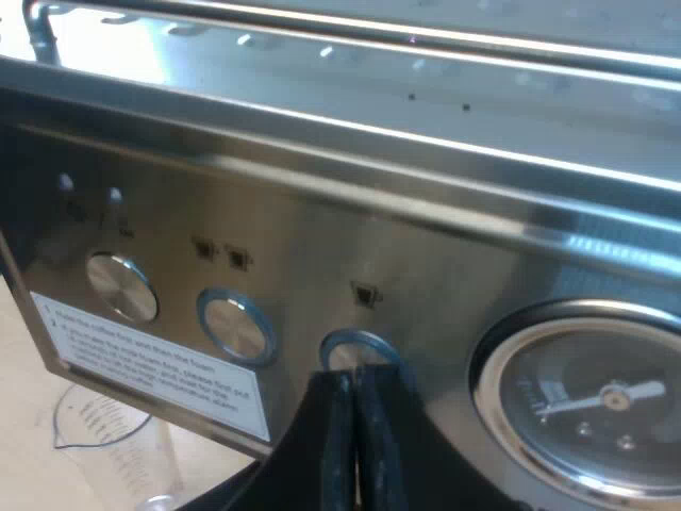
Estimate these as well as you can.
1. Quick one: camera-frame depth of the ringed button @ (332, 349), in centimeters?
Roughly 12.7 centimeters.
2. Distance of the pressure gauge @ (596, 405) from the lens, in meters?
0.110 meters.
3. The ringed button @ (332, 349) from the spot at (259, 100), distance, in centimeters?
approx 4.9 centimeters
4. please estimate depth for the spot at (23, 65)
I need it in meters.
Roughly 0.125 meters.
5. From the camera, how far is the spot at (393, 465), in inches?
I'd say 3.2 inches.
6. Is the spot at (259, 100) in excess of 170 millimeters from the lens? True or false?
False.
